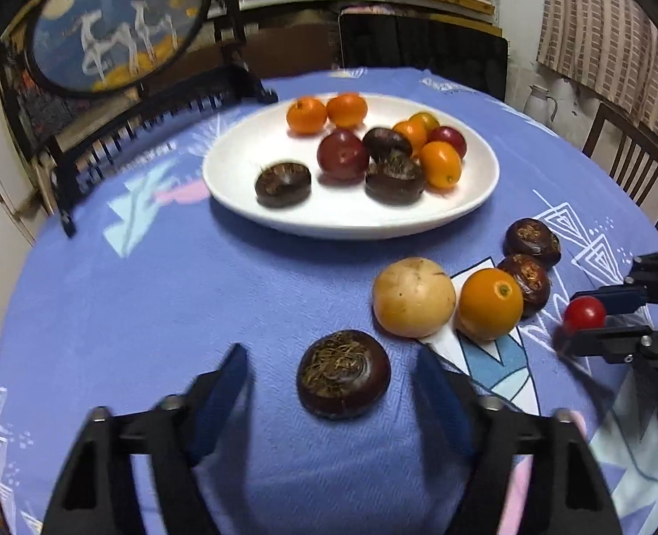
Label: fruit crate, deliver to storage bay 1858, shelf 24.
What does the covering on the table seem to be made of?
It seems to be made of woven fabric.
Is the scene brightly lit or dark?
Bright
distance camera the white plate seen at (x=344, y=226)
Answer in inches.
Close to 5.4 inches.
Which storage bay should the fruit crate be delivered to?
The fruit crate should go to storage bay 1858.
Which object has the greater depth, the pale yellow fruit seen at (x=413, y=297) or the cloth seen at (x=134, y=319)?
The cloth, it's more distant.
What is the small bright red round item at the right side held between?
Black gripper jaws
